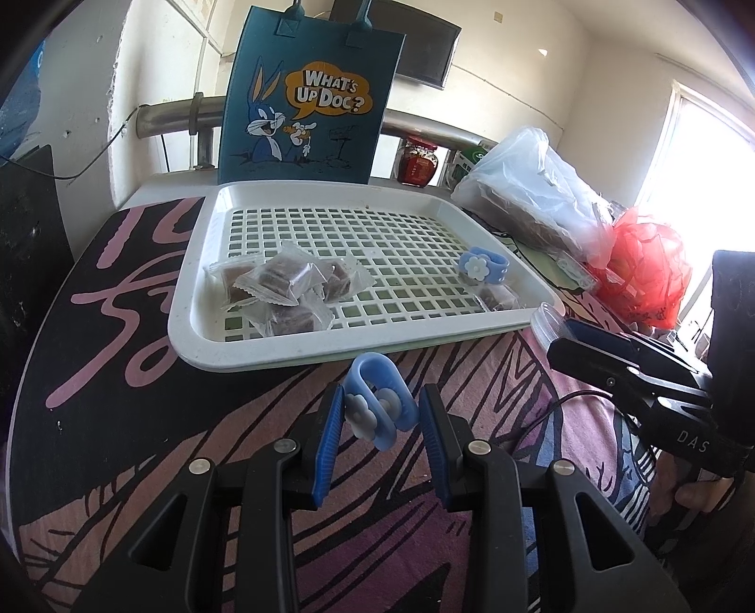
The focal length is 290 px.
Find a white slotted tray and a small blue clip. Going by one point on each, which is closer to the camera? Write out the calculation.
White slotted tray: pixel (410, 239), depth ≈ 31.2 cm
Small blue clip: pixel (373, 416), depth ≈ 11.3 cm
Comparison: 11.3 < 31.2
Answer: small blue clip
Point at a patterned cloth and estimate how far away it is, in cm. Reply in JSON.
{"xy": [147, 396], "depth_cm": 12.0}
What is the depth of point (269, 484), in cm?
6.1
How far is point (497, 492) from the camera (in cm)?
5.8
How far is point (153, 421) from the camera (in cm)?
11.2
